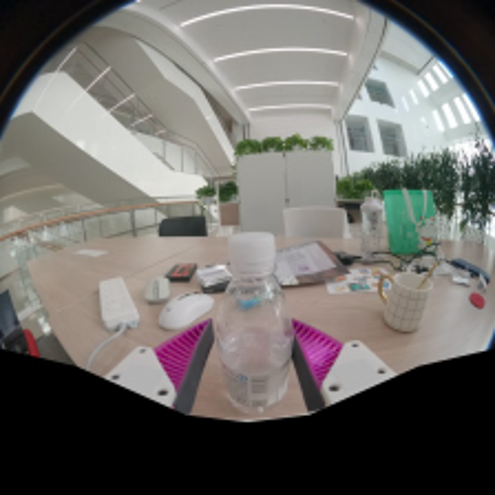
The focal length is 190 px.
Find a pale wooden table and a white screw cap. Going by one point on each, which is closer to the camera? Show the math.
Pale wooden table: pixel (89, 270), depth: about 59.5 cm
White screw cap: pixel (253, 253), depth: about 11.6 cm
Depths: 11.6 < 59.5
Answer: white screw cap
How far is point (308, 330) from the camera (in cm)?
12.1
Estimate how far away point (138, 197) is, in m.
3.282
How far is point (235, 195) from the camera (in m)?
3.170
